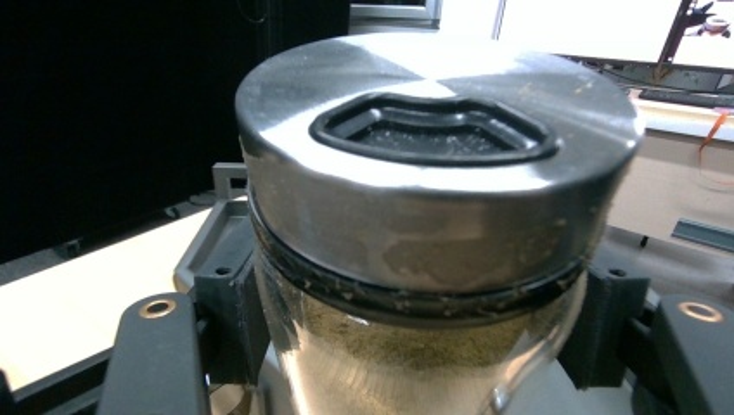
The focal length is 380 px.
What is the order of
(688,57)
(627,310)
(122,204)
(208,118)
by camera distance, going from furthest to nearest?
1. (688,57)
2. (208,118)
3. (122,204)
4. (627,310)

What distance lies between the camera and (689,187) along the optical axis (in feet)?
4.141

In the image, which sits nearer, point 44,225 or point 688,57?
point 44,225

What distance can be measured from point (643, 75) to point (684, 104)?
1.413 ft

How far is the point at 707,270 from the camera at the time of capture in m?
1.619

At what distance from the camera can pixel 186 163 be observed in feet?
2.814

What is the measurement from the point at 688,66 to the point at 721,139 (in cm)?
57.4

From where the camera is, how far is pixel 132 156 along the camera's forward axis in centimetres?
77.1

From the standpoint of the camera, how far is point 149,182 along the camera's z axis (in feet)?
2.645

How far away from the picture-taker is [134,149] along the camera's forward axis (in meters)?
0.770

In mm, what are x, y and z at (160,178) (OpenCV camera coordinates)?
(-452, -62, 821)

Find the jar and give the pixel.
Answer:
[433,215]

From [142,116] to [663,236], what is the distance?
1672mm

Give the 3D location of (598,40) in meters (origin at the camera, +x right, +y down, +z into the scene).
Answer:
(1.010, -0.727, 1.627)

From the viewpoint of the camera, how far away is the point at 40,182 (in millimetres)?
669

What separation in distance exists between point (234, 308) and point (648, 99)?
1.639 m

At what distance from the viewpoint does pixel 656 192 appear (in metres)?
1.314

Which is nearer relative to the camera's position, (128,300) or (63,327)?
(63,327)
